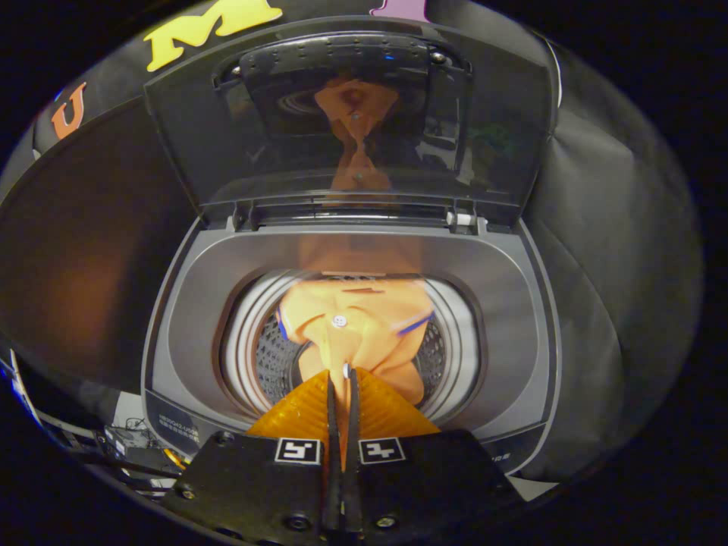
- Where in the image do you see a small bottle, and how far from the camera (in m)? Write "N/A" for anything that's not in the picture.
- N/A
- distance from camera to the small black-and-white square marker near <298, 450>, in m? Write "N/A" for anything that's not in the picture.
- Measured from the camera, the small black-and-white square marker near <298, 450> is 0.056m away.
- Work out how far the lid near <278, 144> is from the camera's viewpoint. [m]
Write "N/A" for anything that's not in the picture.
- Judging by eye, the lid near <278, 144> is 0.181m from the camera.
- What's the distance between the surface at <339, 145> and the surface at <245, 224>, in m?
- Measured point to point, the surface at <339, 145> and the surface at <245, 224> are 0.142m apart.
- Checking: how far is the surface at <212, 211> from my camera right now, in m?
- From the viewpoint of this photo, the surface at <212, 211> is 0.242m away.
